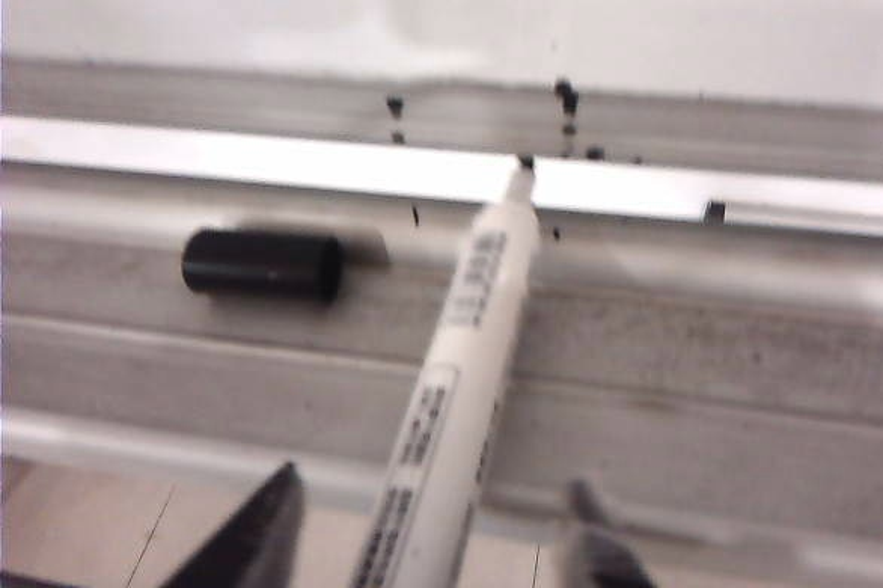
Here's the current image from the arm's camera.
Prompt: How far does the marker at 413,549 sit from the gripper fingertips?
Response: 32 mm

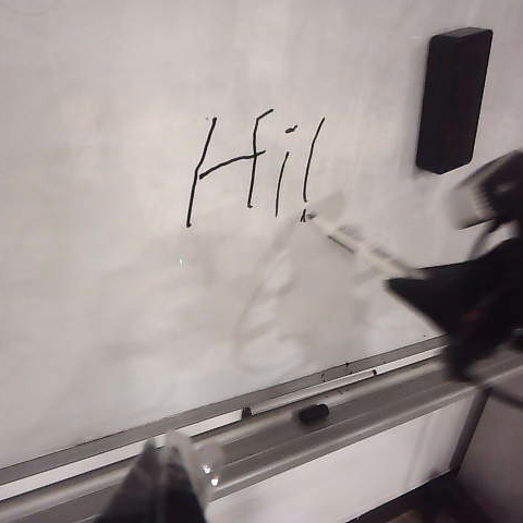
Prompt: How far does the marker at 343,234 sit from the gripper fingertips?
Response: 318 mm

